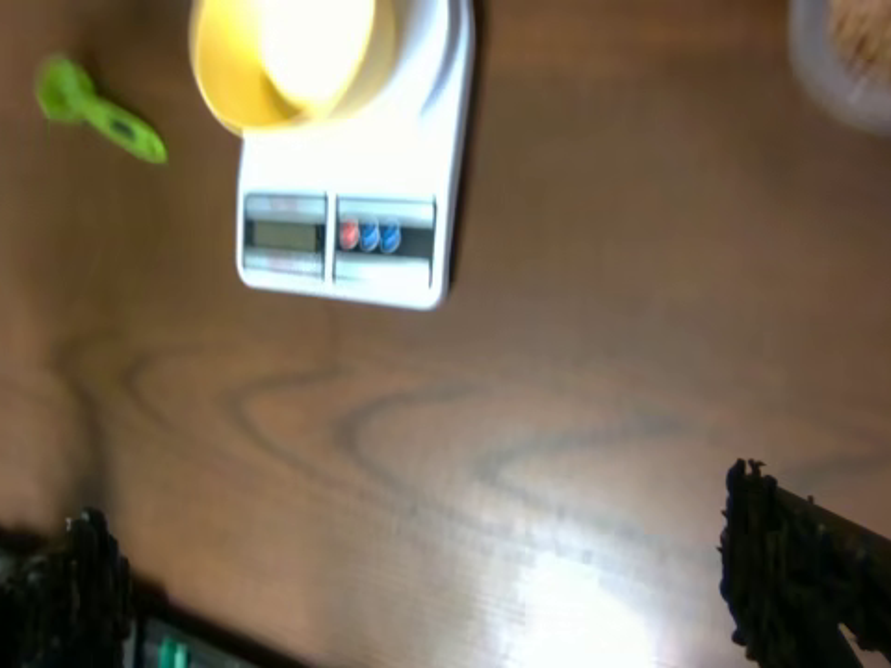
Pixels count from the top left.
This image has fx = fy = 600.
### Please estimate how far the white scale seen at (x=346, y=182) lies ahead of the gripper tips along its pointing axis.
29.6 centimeters.

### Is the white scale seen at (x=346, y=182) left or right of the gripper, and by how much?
Left: 3.5 centimeters.

